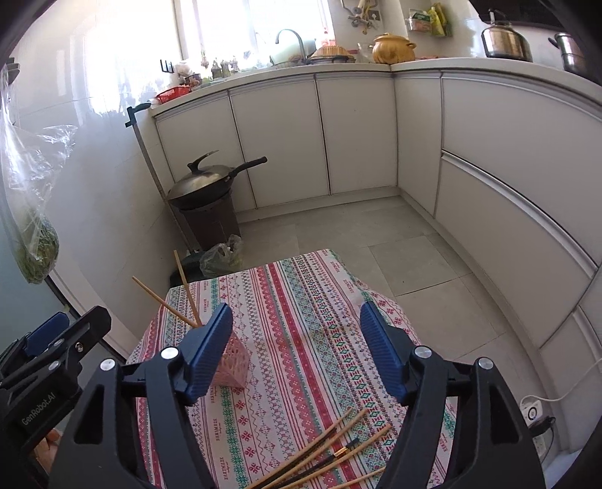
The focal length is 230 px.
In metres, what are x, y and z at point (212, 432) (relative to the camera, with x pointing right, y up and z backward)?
(-0.139, -0.298, -0.270)

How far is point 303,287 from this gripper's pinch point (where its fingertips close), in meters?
0.373

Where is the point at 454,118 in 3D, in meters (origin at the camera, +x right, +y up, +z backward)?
(0.558, 0.463, -0.585)

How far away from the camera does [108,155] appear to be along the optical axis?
1.843 feet

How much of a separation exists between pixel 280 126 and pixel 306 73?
11.55 inches

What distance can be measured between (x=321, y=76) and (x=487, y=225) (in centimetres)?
93.4

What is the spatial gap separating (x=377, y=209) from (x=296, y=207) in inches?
17.75

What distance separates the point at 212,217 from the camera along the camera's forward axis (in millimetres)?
939

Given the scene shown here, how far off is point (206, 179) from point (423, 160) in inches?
37.16

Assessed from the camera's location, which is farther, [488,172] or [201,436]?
[488,172]

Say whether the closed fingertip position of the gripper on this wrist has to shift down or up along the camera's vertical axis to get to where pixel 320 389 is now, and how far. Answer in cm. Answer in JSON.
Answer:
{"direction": "down", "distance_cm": 18.8}

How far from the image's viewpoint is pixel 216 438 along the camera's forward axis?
260 millimetres

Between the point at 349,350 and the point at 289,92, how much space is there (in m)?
1.049

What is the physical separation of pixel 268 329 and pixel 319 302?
4.56 inches

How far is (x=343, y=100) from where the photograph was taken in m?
0.937

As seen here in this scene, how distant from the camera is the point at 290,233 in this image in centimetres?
117.3

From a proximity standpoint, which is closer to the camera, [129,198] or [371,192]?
[129,198]

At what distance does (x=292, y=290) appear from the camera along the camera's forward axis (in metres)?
0.497

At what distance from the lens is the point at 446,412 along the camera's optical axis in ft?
0.749

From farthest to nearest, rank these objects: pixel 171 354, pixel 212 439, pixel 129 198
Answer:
pixel 129 198 > pixel 212 439 > pixel 171 354

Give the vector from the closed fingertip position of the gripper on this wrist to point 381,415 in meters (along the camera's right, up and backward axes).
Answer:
(0.124, -0.212, -0.135)

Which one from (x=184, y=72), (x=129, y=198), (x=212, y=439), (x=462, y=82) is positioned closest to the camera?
(x=212, y=439)

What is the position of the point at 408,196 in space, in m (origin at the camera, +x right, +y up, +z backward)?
(0.621, 0.294, -1.173)

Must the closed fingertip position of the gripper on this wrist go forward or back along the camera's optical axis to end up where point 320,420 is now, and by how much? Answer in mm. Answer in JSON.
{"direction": "forward", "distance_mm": 147}

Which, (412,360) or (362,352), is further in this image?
(362,352)

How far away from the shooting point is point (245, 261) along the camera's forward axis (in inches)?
41.46

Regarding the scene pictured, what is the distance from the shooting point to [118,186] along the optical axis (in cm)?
63.2
